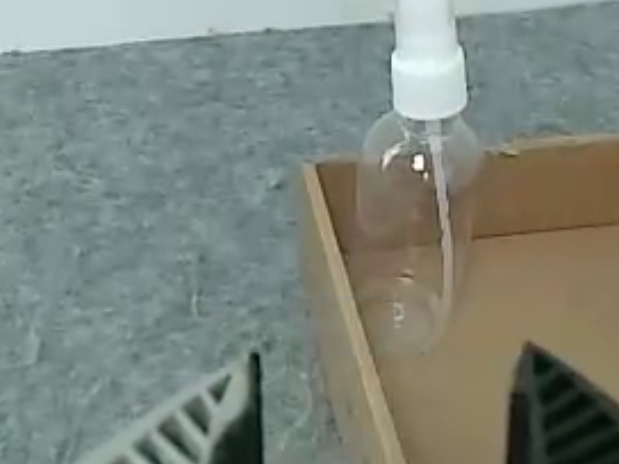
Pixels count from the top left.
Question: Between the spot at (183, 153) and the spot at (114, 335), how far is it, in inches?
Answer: 4.9 inches

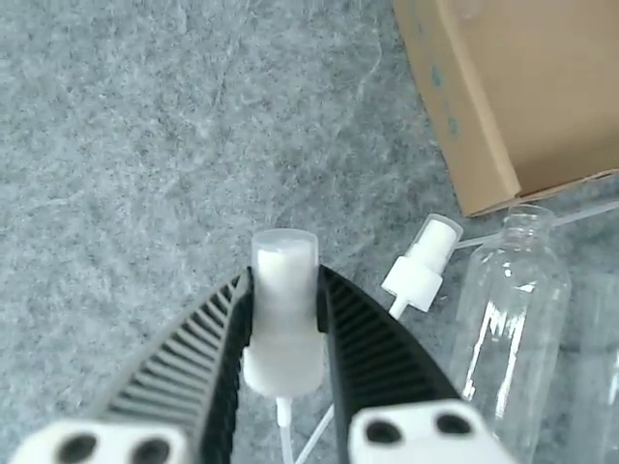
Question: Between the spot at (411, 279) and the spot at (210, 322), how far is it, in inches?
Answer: 4.8 inches

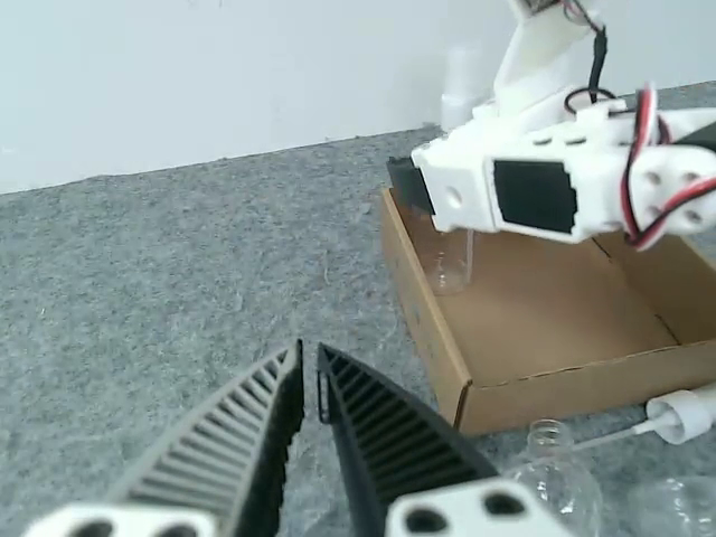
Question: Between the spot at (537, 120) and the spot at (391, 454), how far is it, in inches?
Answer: 7.3 inches

